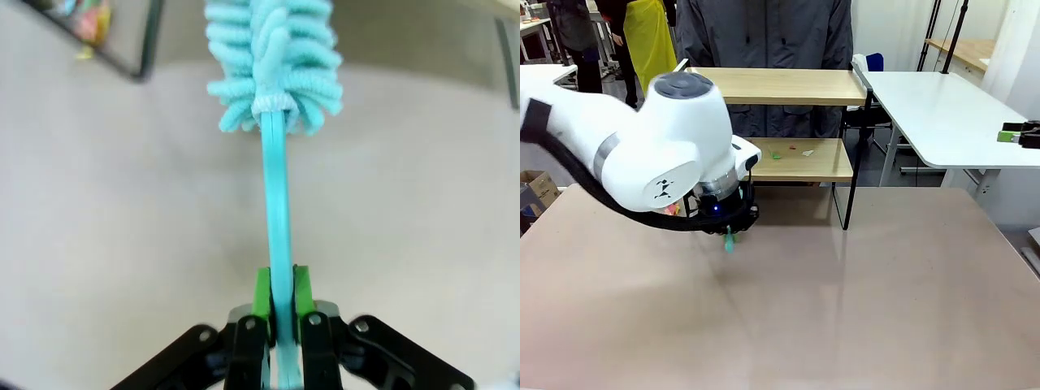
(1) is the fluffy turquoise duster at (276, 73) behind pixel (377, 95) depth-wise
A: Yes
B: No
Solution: B
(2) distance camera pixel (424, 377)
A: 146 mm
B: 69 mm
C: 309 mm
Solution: B
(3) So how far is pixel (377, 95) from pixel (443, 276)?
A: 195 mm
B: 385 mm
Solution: A
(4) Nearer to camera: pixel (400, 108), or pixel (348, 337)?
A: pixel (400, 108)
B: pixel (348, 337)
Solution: B
